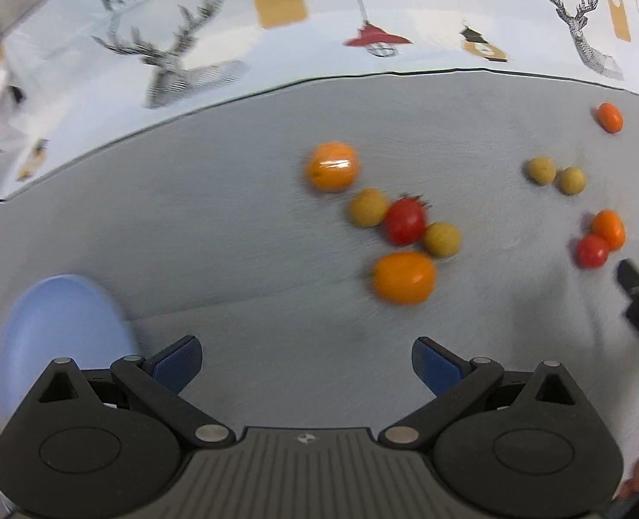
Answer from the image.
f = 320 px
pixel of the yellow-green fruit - <368, 208>
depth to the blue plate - 0.215m
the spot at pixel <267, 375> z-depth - 0.203m
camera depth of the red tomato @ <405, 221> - 0.211m
